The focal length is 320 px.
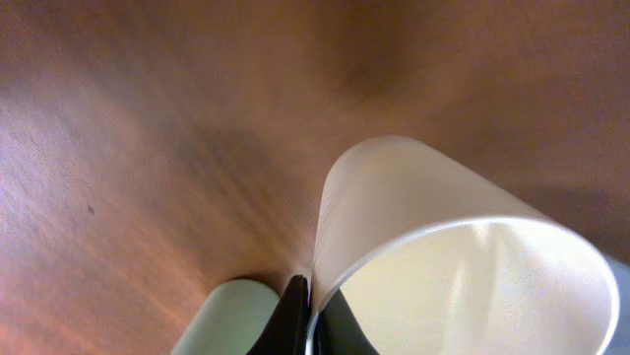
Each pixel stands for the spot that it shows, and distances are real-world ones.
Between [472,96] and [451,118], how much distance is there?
1.8 cm

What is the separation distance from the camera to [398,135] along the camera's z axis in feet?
0.66

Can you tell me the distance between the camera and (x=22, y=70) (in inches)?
7.40

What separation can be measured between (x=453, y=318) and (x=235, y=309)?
0.443 feet

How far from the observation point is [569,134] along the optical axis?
0.666ft

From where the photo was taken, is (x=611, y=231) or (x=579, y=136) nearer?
(x=579, y=136)

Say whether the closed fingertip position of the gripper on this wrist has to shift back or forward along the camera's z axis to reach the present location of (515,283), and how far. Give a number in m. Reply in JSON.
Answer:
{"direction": "forward", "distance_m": 0.024}

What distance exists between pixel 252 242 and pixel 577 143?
22.6cm

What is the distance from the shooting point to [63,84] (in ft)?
0.62

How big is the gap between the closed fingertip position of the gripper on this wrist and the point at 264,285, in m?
0.16

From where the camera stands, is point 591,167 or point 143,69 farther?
point 591,167

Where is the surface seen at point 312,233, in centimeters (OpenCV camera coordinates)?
(-0.3, 3.8, 22.5)

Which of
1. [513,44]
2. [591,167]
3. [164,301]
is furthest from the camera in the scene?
[164,301]

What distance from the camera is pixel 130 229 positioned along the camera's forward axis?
0.733 feet

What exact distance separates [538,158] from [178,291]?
27.2 centimetres

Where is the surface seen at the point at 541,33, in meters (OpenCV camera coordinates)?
(0.131, -0.084, 0.183)

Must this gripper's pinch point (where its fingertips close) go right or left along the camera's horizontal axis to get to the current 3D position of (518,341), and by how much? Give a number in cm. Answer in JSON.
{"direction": "right", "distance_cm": 7.3}

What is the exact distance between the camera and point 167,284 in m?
0.24

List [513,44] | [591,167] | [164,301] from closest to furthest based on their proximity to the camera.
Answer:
[513,44] < [591,167] < [164,301]

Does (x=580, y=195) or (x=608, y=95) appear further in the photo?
(x=580, y=195)

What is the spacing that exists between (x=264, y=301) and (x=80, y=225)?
0.14 meters

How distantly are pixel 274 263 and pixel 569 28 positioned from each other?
237mm

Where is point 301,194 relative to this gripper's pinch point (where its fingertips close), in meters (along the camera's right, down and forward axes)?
(-0.009, -0.023, 0.120)

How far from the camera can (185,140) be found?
203 mm

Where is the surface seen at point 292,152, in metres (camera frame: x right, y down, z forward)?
(-0.015, -0.017, 0.206)

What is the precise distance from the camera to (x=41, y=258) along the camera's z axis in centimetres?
23.2

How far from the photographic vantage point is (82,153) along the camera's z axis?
20.5 cm
